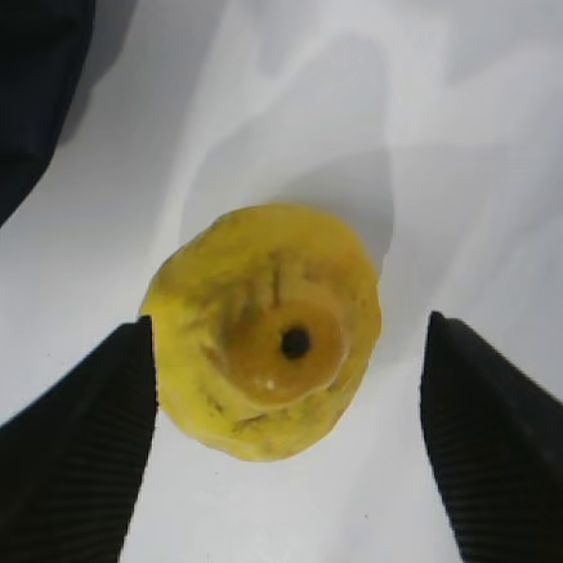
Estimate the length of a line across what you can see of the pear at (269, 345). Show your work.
Physical size ≈ 7.3 cm
Edge pixels: (241, 208), (292, 454)
Apparent size = sqrt((292 - 241)^2 + (454 - 208)^2) = 251 px
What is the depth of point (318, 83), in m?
0.212
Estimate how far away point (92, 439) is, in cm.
8.7
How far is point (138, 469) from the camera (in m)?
0.110
